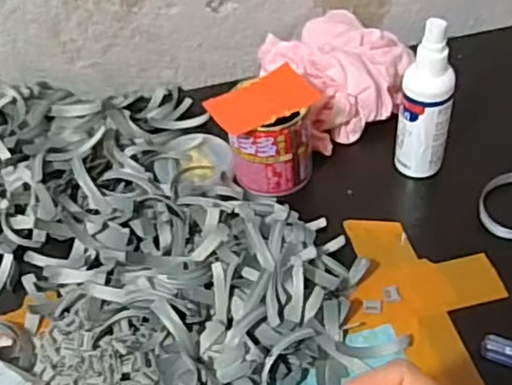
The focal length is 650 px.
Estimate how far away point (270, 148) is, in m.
0.487
